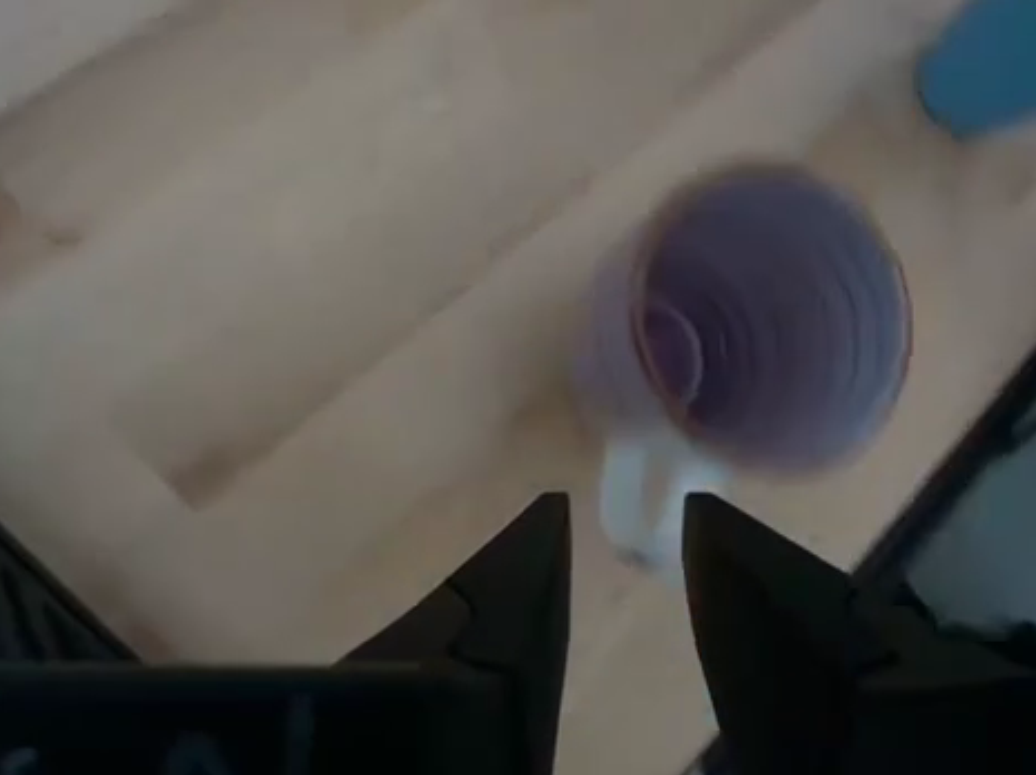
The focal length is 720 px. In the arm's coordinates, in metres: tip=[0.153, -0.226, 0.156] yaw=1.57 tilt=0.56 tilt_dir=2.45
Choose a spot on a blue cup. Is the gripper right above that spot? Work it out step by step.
Blue cup: at (1028, 54)
Going straight down, the gripper lands at: (422, 491)
Offset right in the image ≈ 0.232 m
Offset up in the image ≈ 0.178 m
Image right, in the arm's axes = (cos(yaw), sin(yaw)) = (cos(1.57), sin(1.57)) = (0.001, 1.000)
Image up, in the arm's axes = (-sin(yaw), cos(yaw)) = (-1.000, 0.001)
Move = offset right × image right + offset up × image up = 0.232 × (0.001, 1.000) + 0.178 × (-1.000, 0.001) = (-0.178, 0.232) m
Goal = tip + move = (0.153, -0.226) + (-0.178, 0.232) = (-0.025, 0.006) m
Distance to move = √((-0.178)² + 0.232²) = 0.292 m
Lined up (within 0.02 m)? 0.292 ≥ 0.02, so no
